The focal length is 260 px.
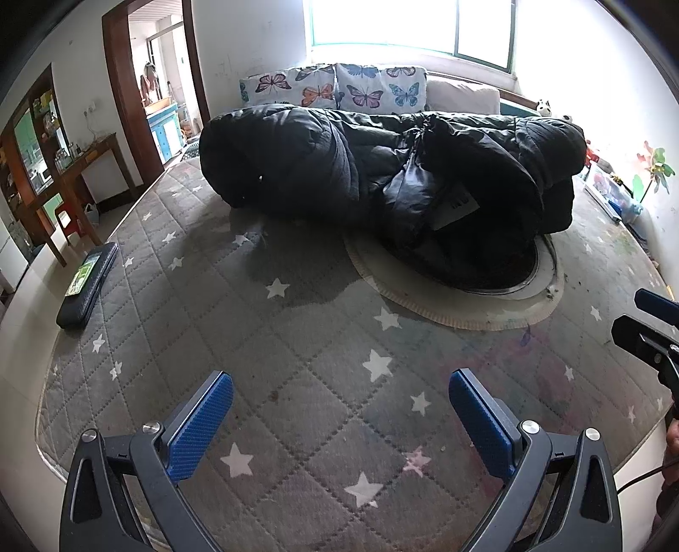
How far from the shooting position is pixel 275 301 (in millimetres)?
237

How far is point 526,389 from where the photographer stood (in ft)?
0.56

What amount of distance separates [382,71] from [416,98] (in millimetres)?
270

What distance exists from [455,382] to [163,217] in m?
0.46

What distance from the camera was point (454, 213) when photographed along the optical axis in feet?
0.76

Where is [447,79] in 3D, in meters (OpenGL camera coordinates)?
(0.738, 1.433, -1.207)

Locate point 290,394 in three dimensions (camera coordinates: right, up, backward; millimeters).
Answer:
(-36, -78, -183)

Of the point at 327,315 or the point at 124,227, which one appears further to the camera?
the point at 124,227

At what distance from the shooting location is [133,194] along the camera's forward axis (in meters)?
1.67

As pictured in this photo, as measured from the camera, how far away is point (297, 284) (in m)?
0.25

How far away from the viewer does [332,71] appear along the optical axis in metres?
1.16

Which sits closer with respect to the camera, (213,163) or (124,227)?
(213,163)

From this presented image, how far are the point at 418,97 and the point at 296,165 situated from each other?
5.299 feet

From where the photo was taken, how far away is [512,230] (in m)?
0.18

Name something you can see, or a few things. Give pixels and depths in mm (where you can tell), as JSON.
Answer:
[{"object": "flat black case", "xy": [91, 281]}, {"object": "big black puffer coat", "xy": [391, 178], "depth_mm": 243}, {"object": "round woven mat", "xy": [463, 310], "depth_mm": 225}, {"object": "white label", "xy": [456, 208], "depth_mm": 231}, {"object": "grey star-quilted mattress", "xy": [297, 348], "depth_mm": 207}]

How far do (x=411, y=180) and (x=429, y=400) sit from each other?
0.19 m

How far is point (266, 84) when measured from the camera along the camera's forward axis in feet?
3.81

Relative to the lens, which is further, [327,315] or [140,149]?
[140,149]
